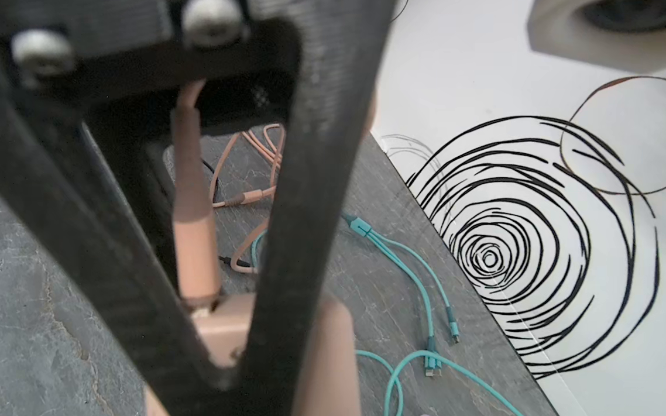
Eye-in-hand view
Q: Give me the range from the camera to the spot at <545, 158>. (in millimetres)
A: It's 558 millimeters away.
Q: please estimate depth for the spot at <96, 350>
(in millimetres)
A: 226 millimeters or so.
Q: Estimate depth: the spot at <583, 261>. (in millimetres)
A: Somewhere near 521 millimeters.
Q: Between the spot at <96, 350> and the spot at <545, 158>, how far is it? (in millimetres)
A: Approximately 545 millimeters.
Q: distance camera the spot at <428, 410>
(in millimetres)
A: Close to 369 millimeters.
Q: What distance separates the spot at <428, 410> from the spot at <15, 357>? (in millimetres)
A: Roughly 332 millimeters in a straight line.
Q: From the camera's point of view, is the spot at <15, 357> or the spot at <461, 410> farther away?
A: The farther one is the spot at <461, 410>.
